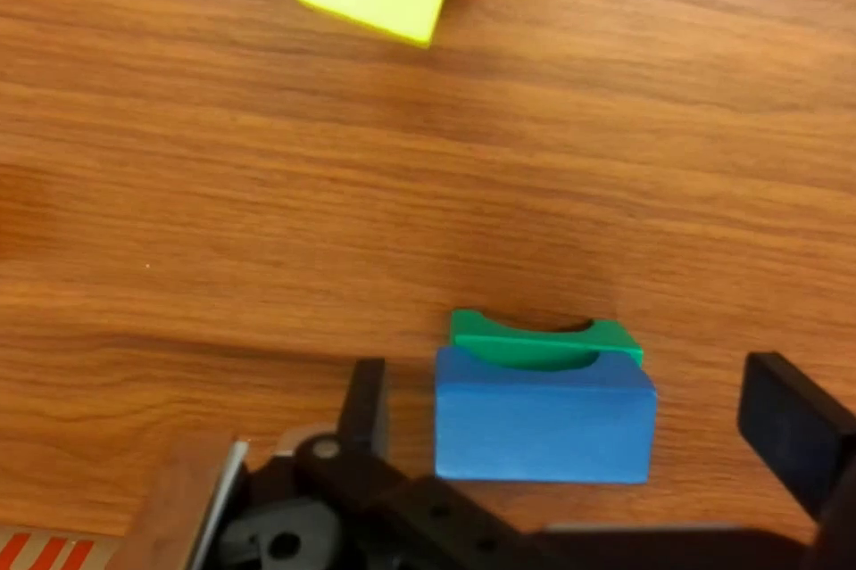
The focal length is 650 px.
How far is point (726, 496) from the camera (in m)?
0.273
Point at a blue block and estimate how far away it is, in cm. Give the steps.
Location: (544, 430)
Endpoints: (435, 412), (653, 419)
Size in pixels = sqrt((653 - 435)**2 + (419 - 412)**2) = 218 px
True size ~ 6.5 cm
Distance from the camera = focal length * true size / size in pixels = 650 * 6.5 / 218 = 19.4 cm
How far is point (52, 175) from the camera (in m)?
0.226
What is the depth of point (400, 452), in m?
0.264
